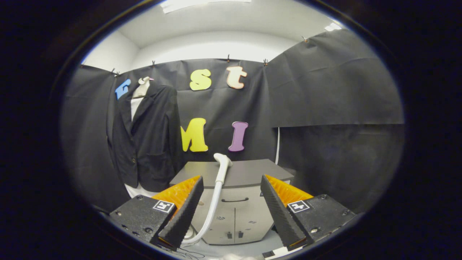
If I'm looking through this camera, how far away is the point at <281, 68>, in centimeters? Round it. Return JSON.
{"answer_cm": 79}
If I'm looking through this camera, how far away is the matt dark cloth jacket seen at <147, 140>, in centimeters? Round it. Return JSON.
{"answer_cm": 43}
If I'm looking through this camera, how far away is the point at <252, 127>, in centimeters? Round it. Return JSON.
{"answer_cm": 106}
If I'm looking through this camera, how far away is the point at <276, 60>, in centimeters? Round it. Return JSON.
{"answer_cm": 82}
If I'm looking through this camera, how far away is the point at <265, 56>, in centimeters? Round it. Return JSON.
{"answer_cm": 101}
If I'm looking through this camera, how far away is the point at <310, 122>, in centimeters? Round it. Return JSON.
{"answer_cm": 62}
